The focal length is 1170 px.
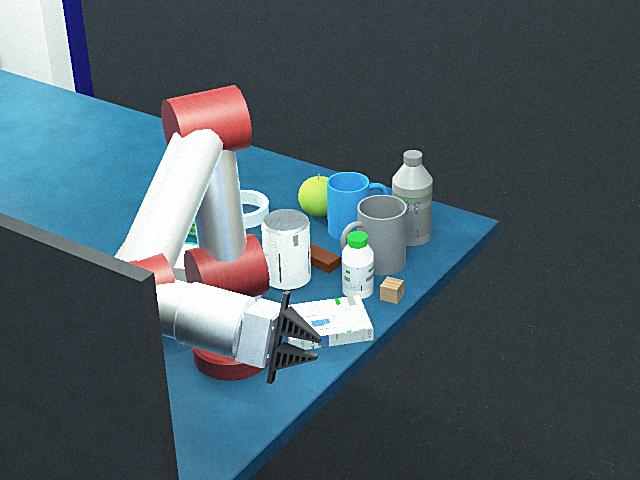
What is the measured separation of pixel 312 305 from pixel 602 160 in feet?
8.231

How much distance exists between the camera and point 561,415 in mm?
2926

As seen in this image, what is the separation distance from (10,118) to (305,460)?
106.5cm

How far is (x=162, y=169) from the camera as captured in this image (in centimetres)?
146.1

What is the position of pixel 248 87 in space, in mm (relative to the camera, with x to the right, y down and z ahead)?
(-282, -600, 4619)

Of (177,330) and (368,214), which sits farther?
(368,214)

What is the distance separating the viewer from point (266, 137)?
4250 millimetres

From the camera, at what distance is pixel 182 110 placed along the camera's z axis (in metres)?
1.486

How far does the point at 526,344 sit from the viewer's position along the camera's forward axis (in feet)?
10.414

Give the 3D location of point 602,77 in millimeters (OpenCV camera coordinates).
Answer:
(1112, -640, 4618)

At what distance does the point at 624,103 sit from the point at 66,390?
11.271ft

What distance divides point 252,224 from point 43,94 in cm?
72.8

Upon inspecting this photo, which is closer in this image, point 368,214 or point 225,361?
point 225,361

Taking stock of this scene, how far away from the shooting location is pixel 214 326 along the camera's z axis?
1.326 m

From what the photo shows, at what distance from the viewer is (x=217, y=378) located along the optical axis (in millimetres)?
1651

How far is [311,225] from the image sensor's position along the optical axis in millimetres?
2004
